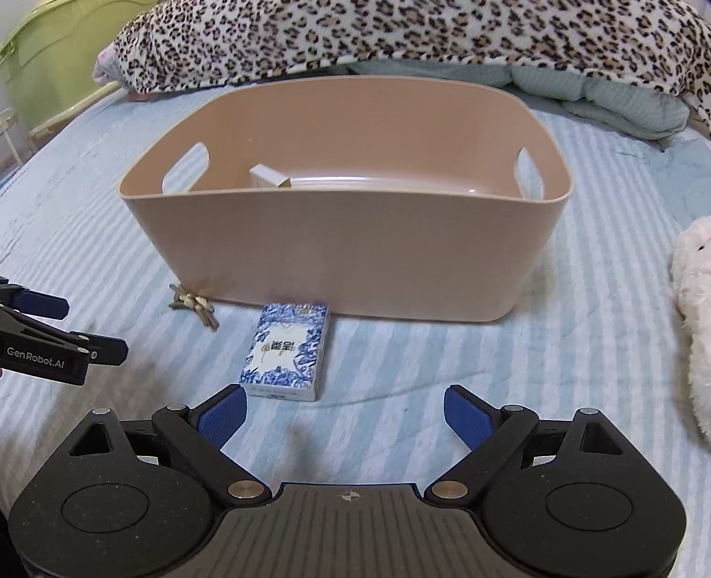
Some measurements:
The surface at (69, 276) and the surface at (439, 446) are 40.7 centimetres apart.
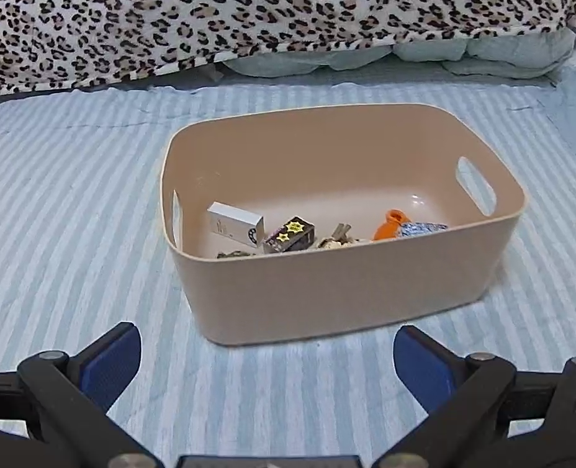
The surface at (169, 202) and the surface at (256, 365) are 15.1 centimetres apart.
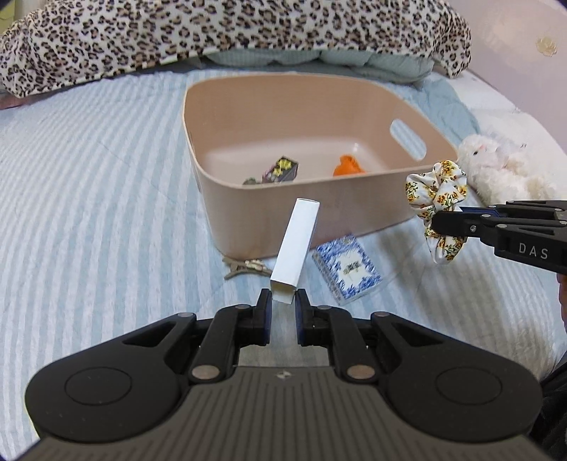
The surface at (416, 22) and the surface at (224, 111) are 60.5 centimetres apart.
